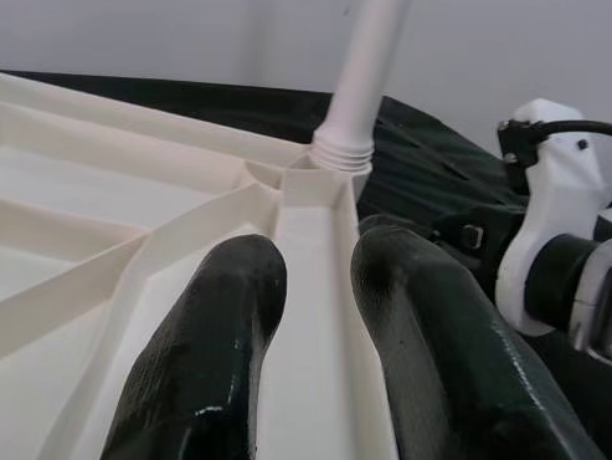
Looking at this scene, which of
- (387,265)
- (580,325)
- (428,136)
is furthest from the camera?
(428,136)

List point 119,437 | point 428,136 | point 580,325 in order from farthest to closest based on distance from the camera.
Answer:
1. point 428,136
2. point 580,325
3. point 119,437

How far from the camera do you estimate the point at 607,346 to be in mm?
248

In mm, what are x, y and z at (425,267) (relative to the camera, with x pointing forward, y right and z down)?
(76, 18, 6)

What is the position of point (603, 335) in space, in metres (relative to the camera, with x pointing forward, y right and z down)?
(0.249, 0.144, 0.051)

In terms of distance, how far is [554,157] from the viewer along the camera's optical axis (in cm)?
27.4

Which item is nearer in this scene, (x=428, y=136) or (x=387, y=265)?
(x=387, y=265)

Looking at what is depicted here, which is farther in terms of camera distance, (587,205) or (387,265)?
(587,205)

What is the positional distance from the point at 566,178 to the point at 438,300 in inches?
9.49

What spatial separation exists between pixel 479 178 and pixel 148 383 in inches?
21.72

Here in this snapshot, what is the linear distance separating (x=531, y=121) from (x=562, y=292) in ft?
0.307

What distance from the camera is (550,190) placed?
0.896 feet

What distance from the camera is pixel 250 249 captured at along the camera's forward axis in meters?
0.089

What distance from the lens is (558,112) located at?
11.13 inches

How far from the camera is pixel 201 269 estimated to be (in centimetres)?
8.2

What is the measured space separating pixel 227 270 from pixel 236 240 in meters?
0.016

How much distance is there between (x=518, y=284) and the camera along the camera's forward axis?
277 millimetres

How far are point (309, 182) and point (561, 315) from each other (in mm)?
156

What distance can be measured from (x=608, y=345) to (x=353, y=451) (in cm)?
15.5

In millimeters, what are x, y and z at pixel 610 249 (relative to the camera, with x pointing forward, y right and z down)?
(250, 147, 9)

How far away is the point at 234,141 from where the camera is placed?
1.073 feet

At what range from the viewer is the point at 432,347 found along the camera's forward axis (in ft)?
0.215
